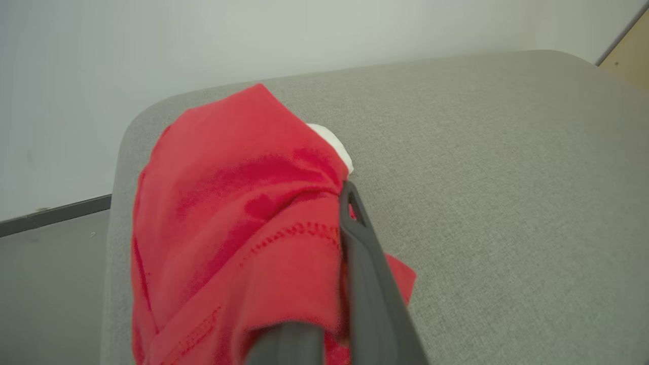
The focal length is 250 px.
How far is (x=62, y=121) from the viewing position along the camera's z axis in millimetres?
433

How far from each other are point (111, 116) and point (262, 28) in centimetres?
32.8

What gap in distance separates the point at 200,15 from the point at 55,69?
24.0cm

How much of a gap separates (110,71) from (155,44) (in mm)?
90

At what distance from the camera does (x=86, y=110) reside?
430 mm

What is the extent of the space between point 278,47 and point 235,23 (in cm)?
7.7

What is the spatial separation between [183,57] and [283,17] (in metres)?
0.179

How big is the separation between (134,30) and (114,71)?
8.4cm

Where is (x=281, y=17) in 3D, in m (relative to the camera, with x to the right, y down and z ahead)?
(-0.071, -0.267, 0.405)

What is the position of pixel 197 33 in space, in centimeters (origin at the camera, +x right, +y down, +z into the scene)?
(-20.1, -23.3, 38.9)

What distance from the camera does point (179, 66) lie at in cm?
42.3

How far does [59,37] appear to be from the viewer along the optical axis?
32.9 centimetres

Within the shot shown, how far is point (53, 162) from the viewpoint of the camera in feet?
1.577

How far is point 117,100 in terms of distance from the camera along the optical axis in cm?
43.5

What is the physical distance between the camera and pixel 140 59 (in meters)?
0.394

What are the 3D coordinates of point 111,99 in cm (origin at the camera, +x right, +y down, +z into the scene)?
(-37.8, -14.5, 43.0)

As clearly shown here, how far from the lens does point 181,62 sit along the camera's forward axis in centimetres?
41.8

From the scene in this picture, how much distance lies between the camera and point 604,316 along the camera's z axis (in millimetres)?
176
